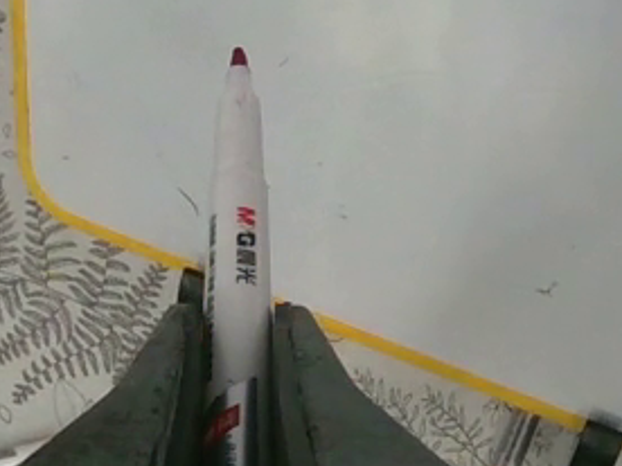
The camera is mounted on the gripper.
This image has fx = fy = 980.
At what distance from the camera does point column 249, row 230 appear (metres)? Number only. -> 0.143
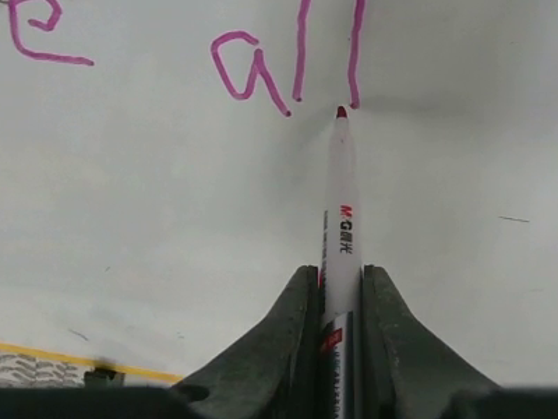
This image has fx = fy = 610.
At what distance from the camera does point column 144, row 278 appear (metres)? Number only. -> 0.285
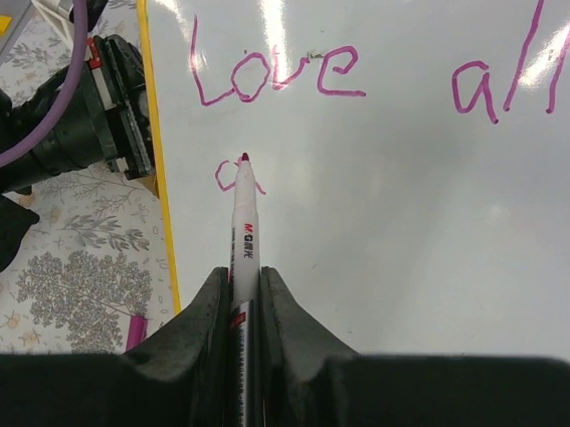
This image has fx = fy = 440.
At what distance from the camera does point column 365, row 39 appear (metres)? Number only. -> 0.222
